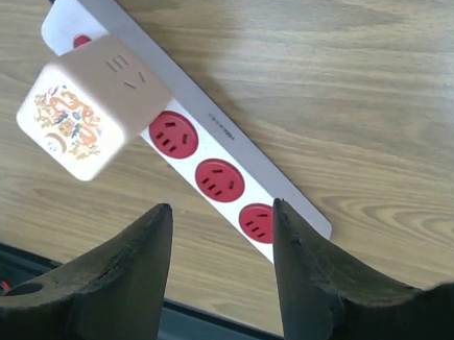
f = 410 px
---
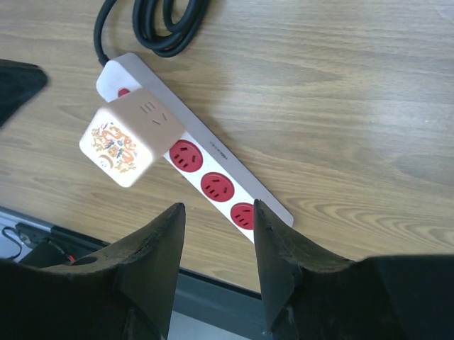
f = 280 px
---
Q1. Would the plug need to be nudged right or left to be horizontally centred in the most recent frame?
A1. Right

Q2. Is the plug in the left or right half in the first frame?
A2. Left

